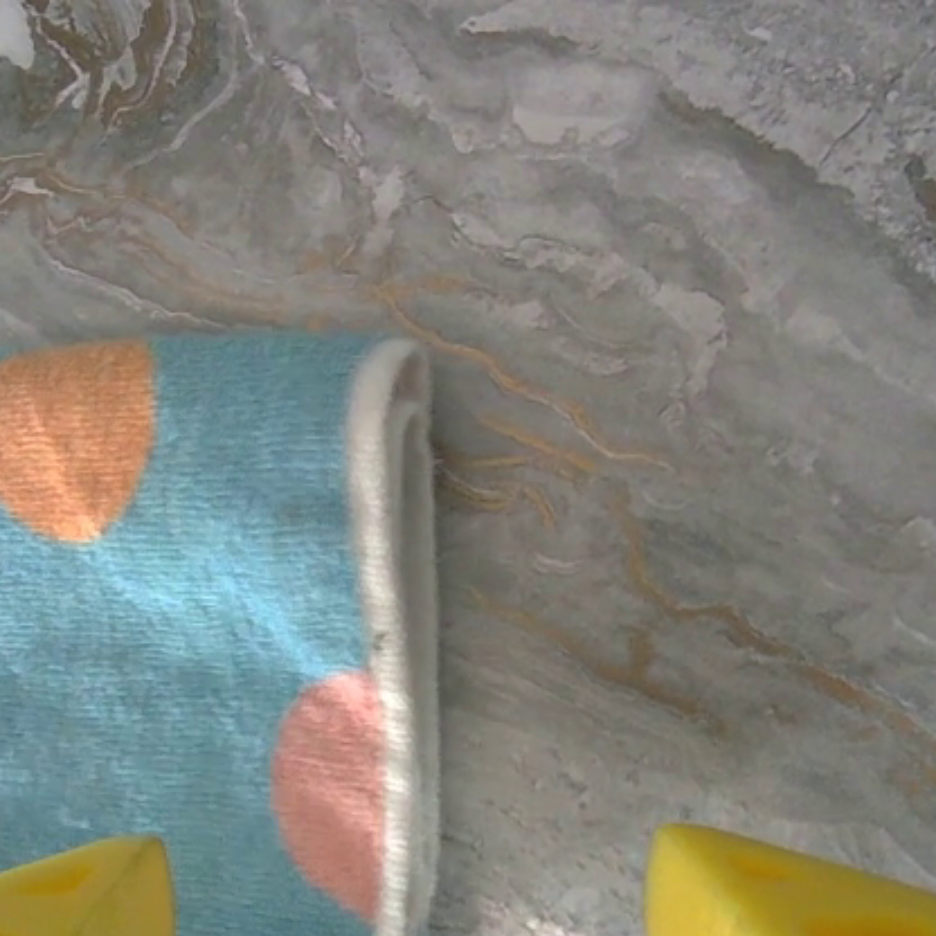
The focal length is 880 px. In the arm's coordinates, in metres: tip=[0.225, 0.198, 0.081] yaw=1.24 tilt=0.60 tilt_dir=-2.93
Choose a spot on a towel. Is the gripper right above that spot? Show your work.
Towel: at (19, 606)
Going straight down, the gripper lands at: (531, 759)
Gap right in the image ≈ -0.099 m
Gap up in the image ≈ 0.029 m
Image right, in the arm's axes = (cos(yaw), sin(yaw)) = (cos(1.24), sin(1.24)) = (0.325, 0.946)
Image up, in the arm's axes = (-sin(yaw), cos(yaw)) = (-0.946, 0.325)
Move = gap right · image right + gap up · image up = -0.099 · (0.325, 0.946) + 0.029 · (-0.946, 0.325) = (-0.060, -0.084) m
New position = tip + move = (0.225, 0.198) + (-0.060, -0.084) = (0.165, 0.114) m
Distance to move = √((-0.060)² + (-0.084)²) = 0.103 m
Lined up (within 0.02 m)? 0.103 ≥ 0.02, so no
